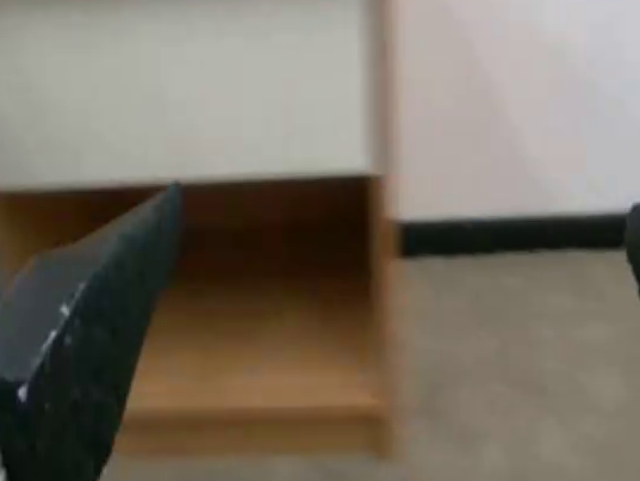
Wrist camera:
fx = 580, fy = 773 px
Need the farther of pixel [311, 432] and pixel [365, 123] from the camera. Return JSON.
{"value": "pixel [311, 432]"}

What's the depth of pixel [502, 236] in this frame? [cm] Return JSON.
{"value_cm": 91.8}

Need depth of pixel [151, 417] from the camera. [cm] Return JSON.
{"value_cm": 66.8}

